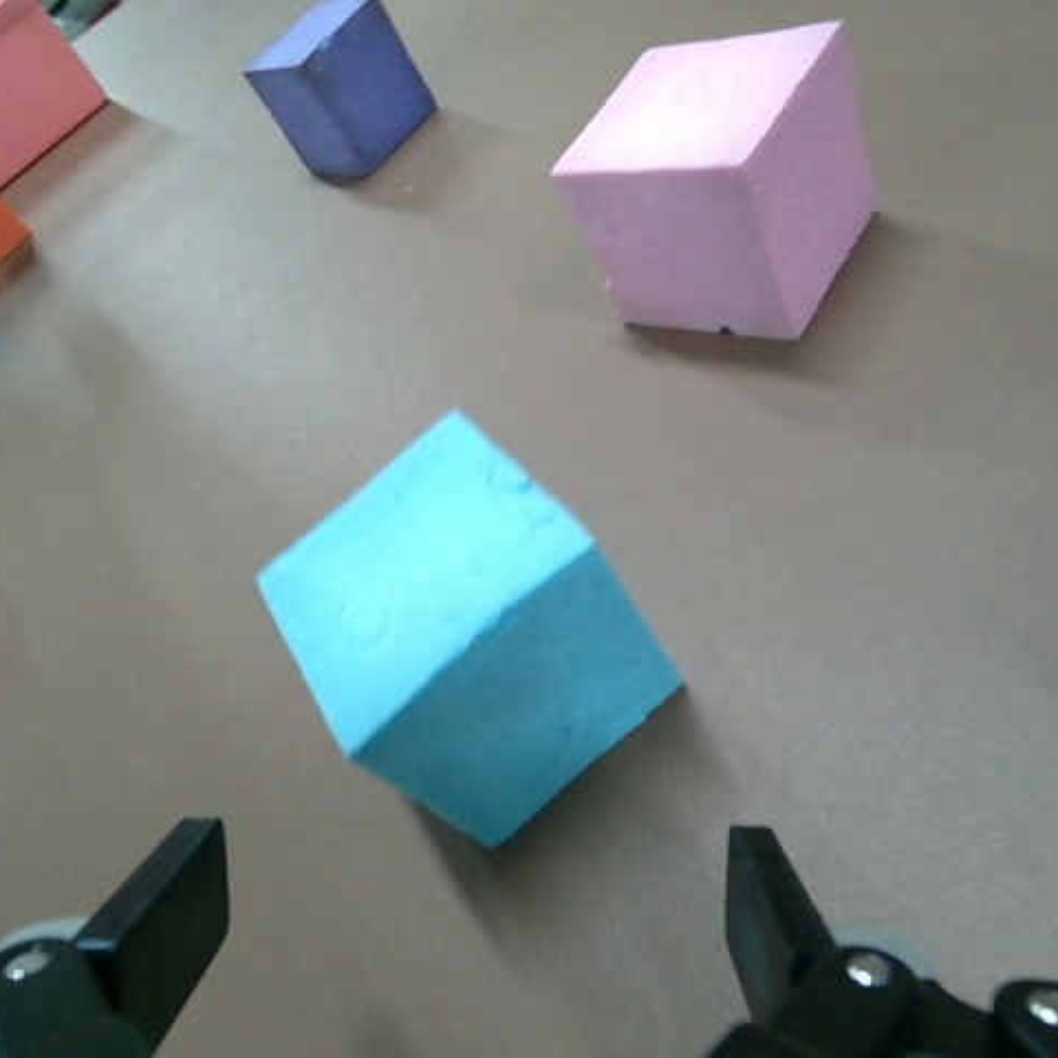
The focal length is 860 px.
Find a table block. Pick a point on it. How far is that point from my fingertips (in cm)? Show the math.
Where the fingertips would meet: pixel (485, 843), depth ~ 16.4 cm
Table block: pixel (342, 87), depth ~ 42.7 cm
Ahead = object depth - fingertip depth = 42.7 - 16.4 = 26.3 cm
Right of the fingertips ~ -8.9 cm
Down from the fingertips ~ -28.4 cm
Total distance = sqrt(ahead**2 + right**2 + down**2) = sqrt(26.3**2 + (-8.9)**2 + (-28.4)**2) = 39.7 cm
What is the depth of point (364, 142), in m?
0.445
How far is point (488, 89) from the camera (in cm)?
45.6
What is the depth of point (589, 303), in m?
0.312
